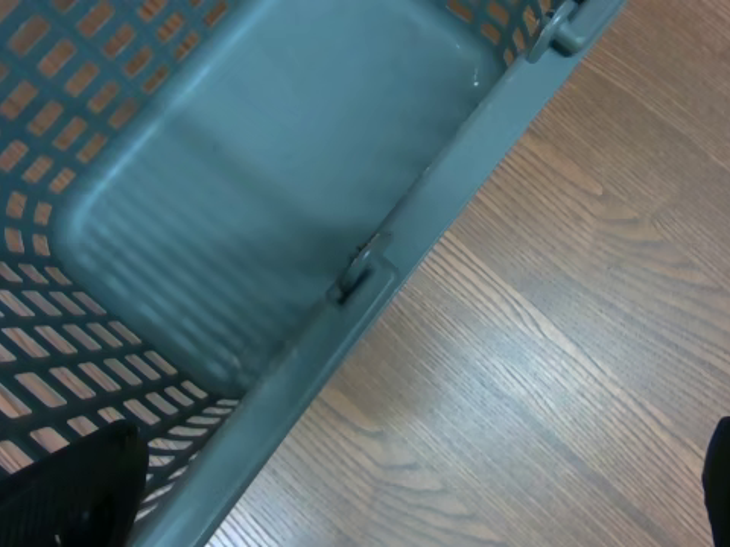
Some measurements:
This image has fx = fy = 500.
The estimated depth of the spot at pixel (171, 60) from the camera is 408 millimeters.
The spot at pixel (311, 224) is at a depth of 410 millimeters.
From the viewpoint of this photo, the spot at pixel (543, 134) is 430 millimeters away.
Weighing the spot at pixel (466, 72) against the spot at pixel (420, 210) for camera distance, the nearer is the spot at pixel (420, 210).
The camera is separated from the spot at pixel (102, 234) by 419 millimeters.
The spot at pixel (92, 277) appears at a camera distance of 414 millimeters.
